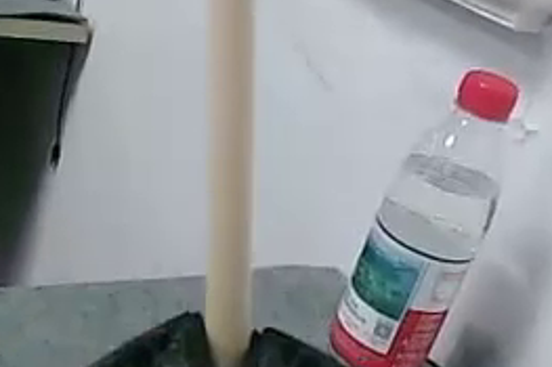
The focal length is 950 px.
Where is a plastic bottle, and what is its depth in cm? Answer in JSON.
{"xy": [437, 206], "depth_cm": 52.1}
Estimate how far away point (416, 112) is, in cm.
64.2
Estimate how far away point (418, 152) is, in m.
0.53
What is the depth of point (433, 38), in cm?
63.2
